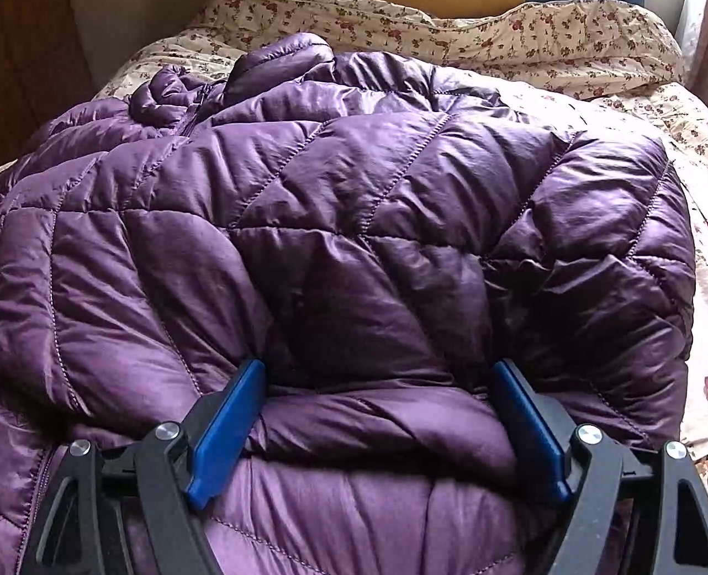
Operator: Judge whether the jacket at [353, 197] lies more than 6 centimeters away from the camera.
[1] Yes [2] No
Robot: [1] Yes
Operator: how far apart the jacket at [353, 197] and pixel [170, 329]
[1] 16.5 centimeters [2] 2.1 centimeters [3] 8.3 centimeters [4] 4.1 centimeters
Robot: [3] 8.3 centimeters
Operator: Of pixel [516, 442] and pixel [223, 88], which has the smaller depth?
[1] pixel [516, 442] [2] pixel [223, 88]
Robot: [1] pixel [516, 442]
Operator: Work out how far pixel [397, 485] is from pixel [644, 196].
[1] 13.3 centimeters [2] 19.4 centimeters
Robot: [1] 13.3 centimeters
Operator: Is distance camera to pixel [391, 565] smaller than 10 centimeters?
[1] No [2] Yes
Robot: [2] Yes
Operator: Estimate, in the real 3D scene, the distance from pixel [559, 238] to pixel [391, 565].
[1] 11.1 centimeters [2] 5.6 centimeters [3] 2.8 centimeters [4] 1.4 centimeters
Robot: [1] 11.1 centimeters
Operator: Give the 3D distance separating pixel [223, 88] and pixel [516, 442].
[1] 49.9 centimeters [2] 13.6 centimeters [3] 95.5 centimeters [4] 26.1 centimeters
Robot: [4] 26.1 centimeters
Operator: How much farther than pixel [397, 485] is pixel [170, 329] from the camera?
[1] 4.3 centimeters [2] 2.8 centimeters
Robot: [2] 2.8 centimeters
